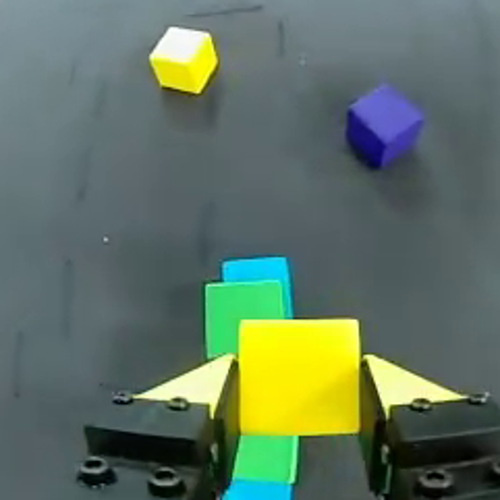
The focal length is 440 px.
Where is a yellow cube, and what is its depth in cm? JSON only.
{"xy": [299, 364], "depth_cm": 10.5}
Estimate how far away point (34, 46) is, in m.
0.319
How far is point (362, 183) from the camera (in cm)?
25.1
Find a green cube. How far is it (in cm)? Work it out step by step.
Pixel: (229, 301)
Edges: (206, 321), (285, 317)
Size in the image = sqrt((285 - 206)**2 + (321 - 317)**2) = 79 px
Actual size ~ 3.1 cm
Distance = focal length * actual size / size in the image = 440 * 3.1 / 79 = 17.3 cm
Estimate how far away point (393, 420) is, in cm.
7.5
